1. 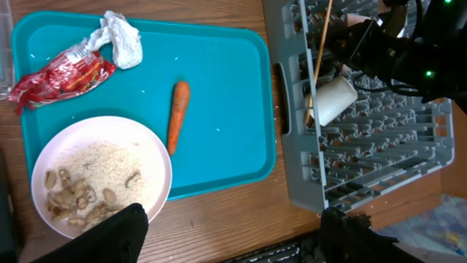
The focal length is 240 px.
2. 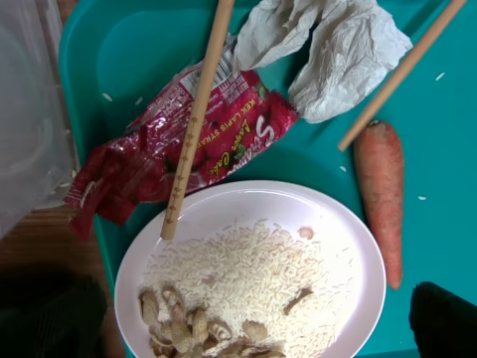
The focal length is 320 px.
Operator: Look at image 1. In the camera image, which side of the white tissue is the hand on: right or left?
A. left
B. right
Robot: B.
